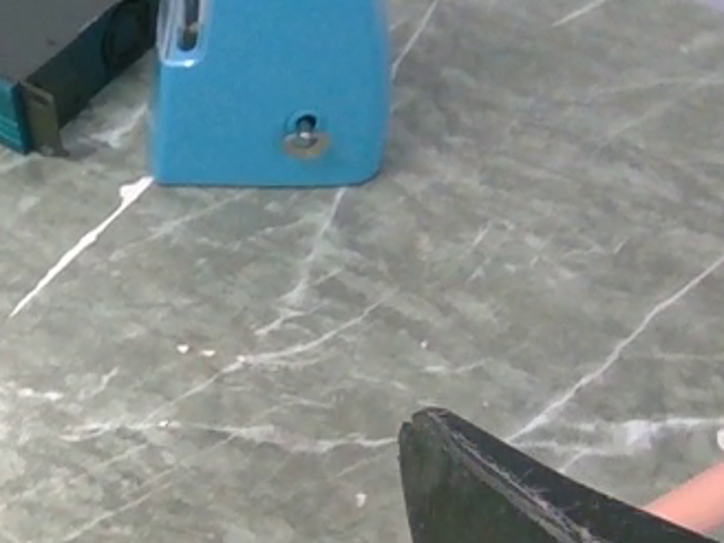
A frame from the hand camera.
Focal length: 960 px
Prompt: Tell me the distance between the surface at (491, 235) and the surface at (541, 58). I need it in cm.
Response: Approximately 12.8 centimeters

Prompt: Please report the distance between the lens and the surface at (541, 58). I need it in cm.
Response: Approximately 52.3 centimeters

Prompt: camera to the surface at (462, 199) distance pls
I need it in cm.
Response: Approximately 45.4 centimeters

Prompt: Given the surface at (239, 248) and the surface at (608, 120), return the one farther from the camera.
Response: The surface at (608, 120)

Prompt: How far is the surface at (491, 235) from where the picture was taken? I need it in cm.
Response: Approximately 44.2 centimeters

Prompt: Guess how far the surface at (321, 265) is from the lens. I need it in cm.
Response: Approximately 42.0 centimeters

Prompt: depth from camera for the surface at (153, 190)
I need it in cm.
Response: Approximately 43.7 centimeters

